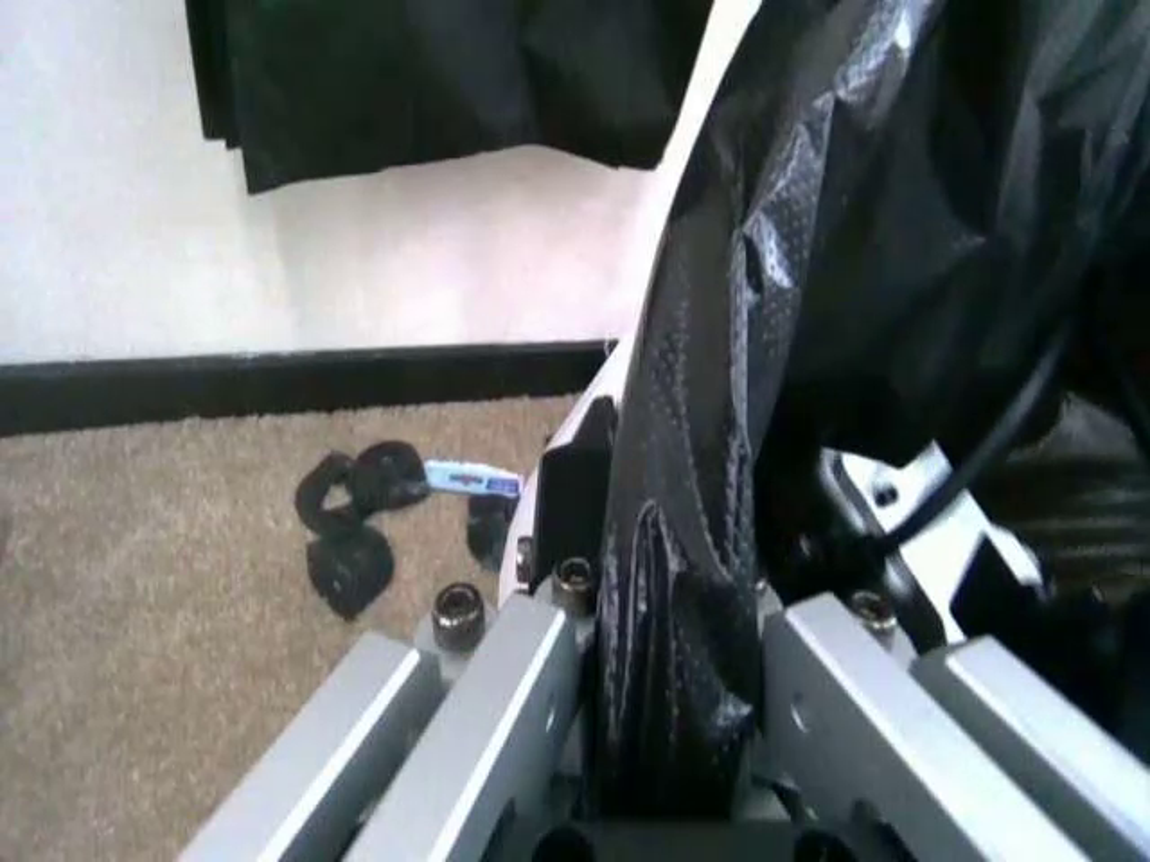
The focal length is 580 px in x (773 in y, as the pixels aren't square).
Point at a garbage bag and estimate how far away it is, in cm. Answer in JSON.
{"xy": [326, 88], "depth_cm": 32.7}
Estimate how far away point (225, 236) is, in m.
0.429
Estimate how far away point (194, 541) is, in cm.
44.9
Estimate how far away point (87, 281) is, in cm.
41.0
